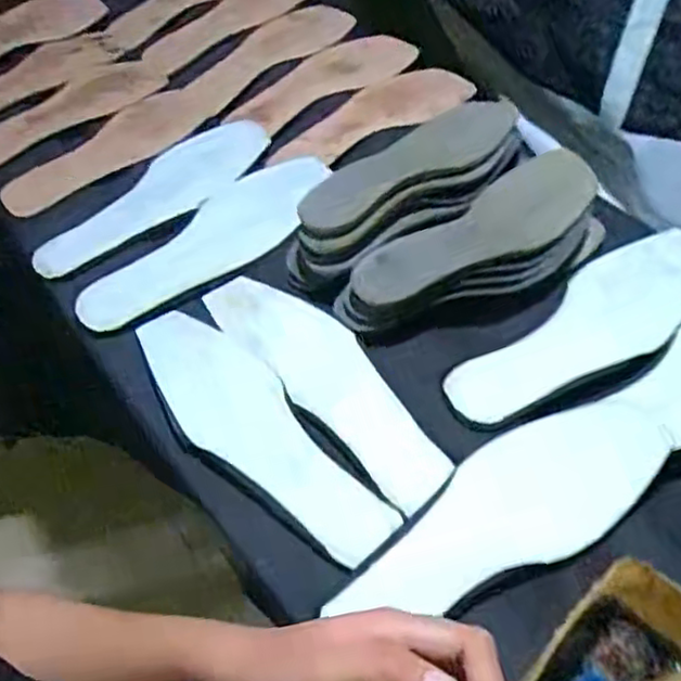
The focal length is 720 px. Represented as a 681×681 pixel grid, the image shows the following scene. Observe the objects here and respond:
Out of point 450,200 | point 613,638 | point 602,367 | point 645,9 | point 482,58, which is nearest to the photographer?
point 613,638

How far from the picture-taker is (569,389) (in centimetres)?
56.6

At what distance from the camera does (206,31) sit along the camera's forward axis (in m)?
0.887

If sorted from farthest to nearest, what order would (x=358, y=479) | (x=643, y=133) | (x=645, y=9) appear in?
(x=643, y=133), (x=645, y=9), (x=358, y=479)

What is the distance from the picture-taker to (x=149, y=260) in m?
0.668

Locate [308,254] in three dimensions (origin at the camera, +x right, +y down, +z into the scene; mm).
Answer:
(-28, -73, 609)

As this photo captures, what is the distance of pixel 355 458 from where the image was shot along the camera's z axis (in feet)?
1.717

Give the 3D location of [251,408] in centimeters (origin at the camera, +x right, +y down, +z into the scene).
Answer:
(-7.0, 5.3, 56.2)

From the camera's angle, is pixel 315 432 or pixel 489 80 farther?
pixel 489 80

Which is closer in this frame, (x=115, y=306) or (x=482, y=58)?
(x=115, y=306)

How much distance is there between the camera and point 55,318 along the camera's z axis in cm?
63.7

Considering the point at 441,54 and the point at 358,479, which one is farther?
the point at 441,54

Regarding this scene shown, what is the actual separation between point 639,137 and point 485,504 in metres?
0.559

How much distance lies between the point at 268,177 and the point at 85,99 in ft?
0.831

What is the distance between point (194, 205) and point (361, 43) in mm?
315

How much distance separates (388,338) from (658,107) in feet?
1.550

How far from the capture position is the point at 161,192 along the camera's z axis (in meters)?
0.712

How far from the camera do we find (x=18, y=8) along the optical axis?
3.006ft

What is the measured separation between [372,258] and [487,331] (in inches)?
4.53

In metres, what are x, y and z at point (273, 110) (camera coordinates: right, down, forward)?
(-0.074, -0.254, 0.795)

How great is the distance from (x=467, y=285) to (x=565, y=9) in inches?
18.97

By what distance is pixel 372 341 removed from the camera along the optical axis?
1.954ft

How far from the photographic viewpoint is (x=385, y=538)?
493mm
